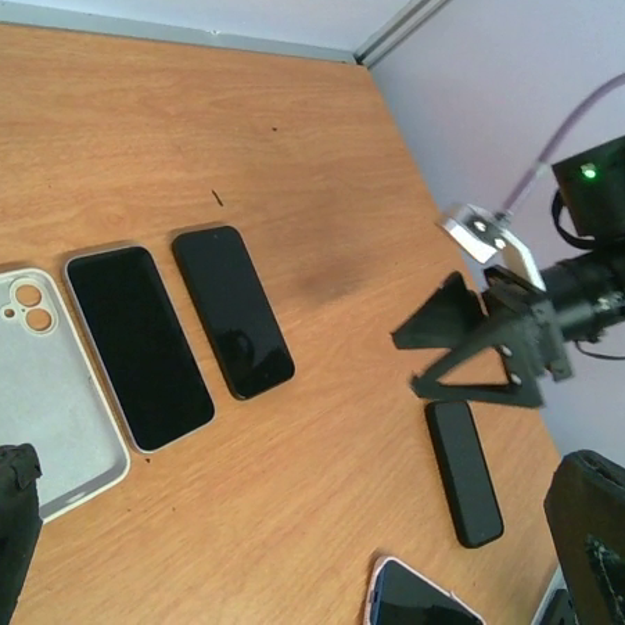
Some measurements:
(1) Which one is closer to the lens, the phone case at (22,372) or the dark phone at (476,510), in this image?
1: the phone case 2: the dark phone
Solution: 1
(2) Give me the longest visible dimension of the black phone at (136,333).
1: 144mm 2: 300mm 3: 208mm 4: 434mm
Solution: 1
